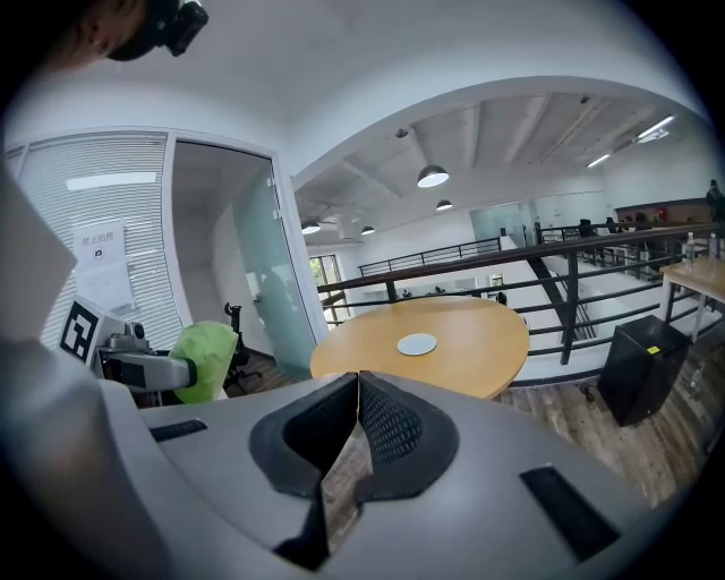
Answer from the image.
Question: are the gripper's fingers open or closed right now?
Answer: mostly closed, with a narrow gap

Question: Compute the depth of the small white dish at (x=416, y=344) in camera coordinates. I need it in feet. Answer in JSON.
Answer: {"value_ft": 2.1}

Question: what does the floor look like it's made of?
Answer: wood or wood-look planks

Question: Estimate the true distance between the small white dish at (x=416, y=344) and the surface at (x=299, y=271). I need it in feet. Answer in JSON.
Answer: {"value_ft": 4.0}

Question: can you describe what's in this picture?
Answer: a fisheye view from a gripper shows a round wooden table with a small white disc on it, next to a railing overlooking an open office, with a glass door and window blinds on the left.

